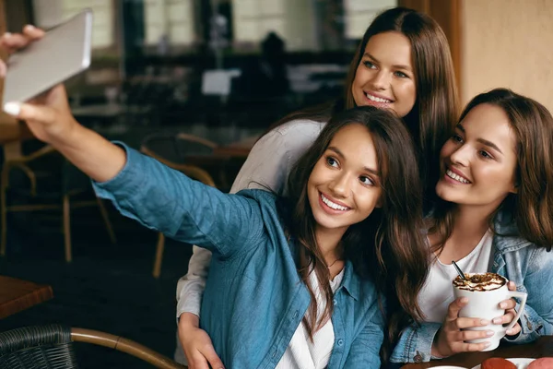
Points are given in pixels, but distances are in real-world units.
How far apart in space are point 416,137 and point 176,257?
3.24 meters

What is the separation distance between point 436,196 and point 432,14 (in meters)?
1.46

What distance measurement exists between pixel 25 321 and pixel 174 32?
4.30 metres

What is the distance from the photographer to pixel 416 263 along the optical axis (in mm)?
1671

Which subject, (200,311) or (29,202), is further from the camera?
(29,202)

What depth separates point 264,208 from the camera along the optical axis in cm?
155

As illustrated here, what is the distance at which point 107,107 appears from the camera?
7391mm

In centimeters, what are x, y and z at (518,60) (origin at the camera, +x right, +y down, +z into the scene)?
(103, -53, 296)

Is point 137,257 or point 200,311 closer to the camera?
point 200,311

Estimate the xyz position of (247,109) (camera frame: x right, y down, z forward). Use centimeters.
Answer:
(-30, -78, 716)

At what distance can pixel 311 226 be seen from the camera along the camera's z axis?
63.9 inches

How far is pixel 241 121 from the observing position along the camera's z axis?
7.17m

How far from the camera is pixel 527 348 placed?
1.55 meters

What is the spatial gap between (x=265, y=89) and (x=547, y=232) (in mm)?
5621

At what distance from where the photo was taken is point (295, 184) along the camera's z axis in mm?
1675

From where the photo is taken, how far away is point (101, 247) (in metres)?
5.38

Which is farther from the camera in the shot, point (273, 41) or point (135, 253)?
point (273, 41)

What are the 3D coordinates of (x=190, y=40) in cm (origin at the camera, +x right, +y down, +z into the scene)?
(-92, -154, 740)

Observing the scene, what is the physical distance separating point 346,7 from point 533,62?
419 centimetres

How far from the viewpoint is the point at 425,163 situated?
1.91 metres

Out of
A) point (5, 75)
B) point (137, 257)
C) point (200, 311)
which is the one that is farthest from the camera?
point (137, 257)

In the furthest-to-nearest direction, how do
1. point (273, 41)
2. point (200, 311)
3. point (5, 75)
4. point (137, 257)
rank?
point (273, 41) → point (137, 257) → point (200, 311) → point (5, 75)

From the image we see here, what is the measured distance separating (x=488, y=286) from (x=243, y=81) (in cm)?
596
